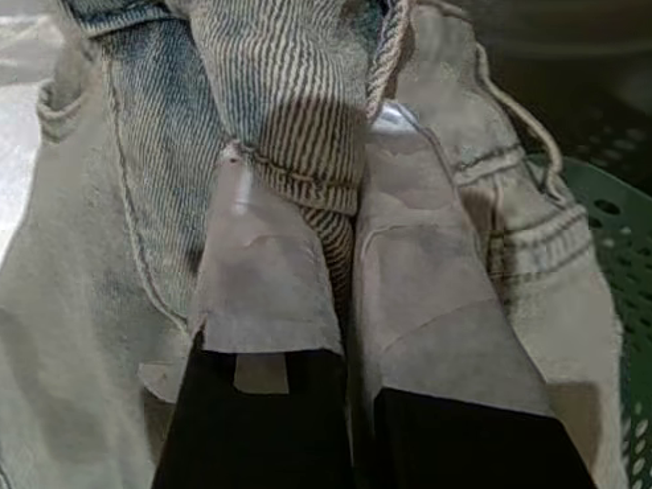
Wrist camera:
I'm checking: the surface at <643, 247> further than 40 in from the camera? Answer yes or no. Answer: No.
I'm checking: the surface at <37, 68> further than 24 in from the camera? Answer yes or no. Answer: Yes.
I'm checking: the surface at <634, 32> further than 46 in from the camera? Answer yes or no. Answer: No.
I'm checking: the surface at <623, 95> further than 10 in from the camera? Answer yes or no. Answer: Yes.
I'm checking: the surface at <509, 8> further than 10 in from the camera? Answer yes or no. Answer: Yes.
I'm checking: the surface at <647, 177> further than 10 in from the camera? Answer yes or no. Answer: Yes.
